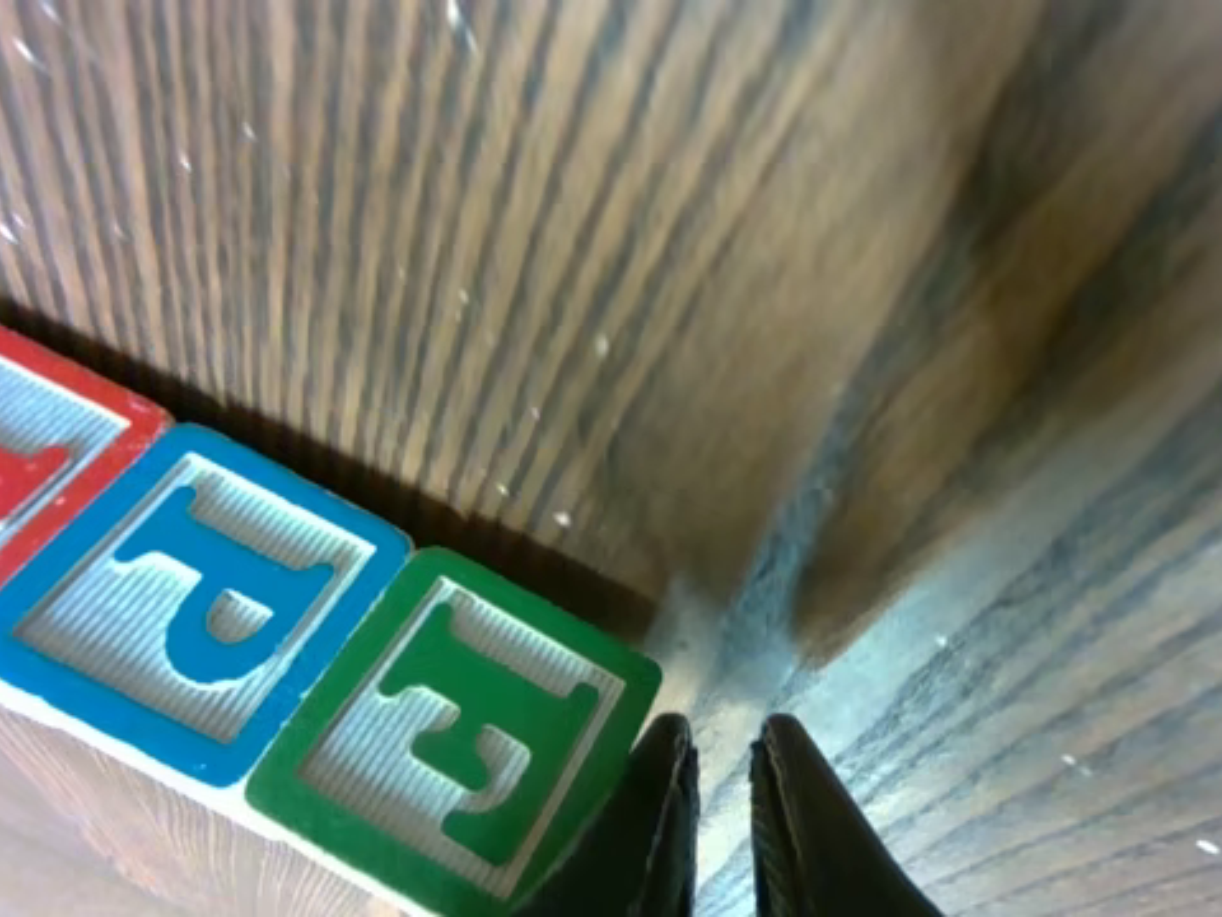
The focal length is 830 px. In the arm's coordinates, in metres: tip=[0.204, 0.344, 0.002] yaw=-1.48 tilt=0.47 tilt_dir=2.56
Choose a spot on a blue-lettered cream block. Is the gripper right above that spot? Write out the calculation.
Blue-lettered cream block: pixel (179, 612)
Where the gripper would land: (743, 680)
Gap right in the picture ≈ -0.055 m
Gap up in the picture ≈ 0.019 m
Picture right, in the arm's axes = (cos(yaw), sin(yaw)) = (cos(-1.48), sin(-1.48)) = (0.091, -0.996)
Picture up, in the arm's axes = (-sin(yaw), cos(yaw)) = (0.996, 0.091)
Move = gap right · picture right + gap up · picture up = -0.055 · (0.091, -0.996) + 0.019 · (0.996, 0.091) = (0.014, 0.057) m
New position = tip + move = (0.204, 0.344) + (0.014, 0.057) = (0.218, 0.401) m
Length of the move = √(0.014² + 0.057²) = 0.059 m
Lined up (within 0.02 m)? 0.059 ≥ 0.02, so no
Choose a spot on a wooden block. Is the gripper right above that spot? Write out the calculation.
Wooden block: pixel (439, 767)
Where the gripper would land: (743, 680)
Gap right in the picture ≈ -0.025 m
Gap up in the picture ≈ 0.008 m (measured in the arm's xy plane; from this camera angle, the point appears below the landing spot)
Picture right, in the arm's axes = (cos(yaw), sin(yaw)) = (cos(-1.48), sin(-1.48)) = (0.091, -0.996)
Picture up, in the arm's axes = (-sin(yaw), cos(yaw)) = (0.996, 0.091)
Move = gap right · picture right + gap up · picture up = -0.025 · (0.091, -0.996) + 0.008 · (0.996, 0.091) = (0.006, 0.026) m
New position = tip + move = (0.204, 0.344) + (0.006, 0.026) = (0.210, 0.370) m
Length of the move = √(0.006² + 0.026²) = 0.027 m
Lined up (within 0.02 m)? 0.027 ≥ 0.02, so no
